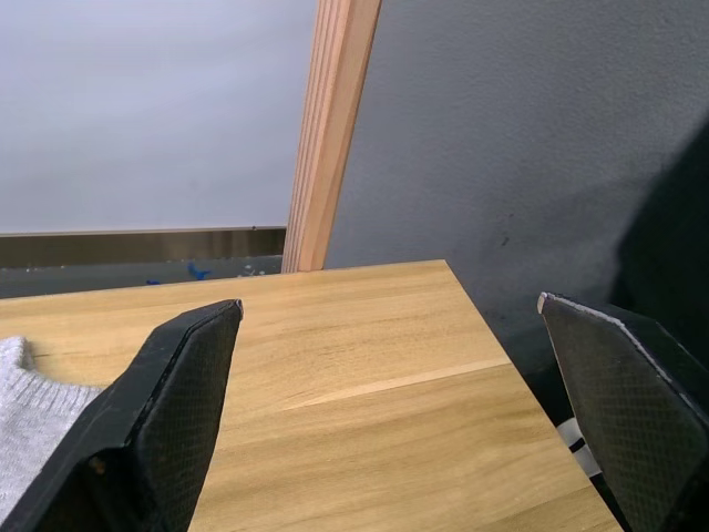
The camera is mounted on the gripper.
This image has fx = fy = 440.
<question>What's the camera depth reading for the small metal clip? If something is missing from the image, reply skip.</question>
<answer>skip</answer>
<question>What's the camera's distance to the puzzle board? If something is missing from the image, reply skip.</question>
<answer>skip</answer>
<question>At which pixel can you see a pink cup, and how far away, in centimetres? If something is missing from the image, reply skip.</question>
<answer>skip</answer>
<question>The spot at pixel (x=651, y=321) is how far from the camera?</question>
<answer>Around 7.7 cm.</answer>
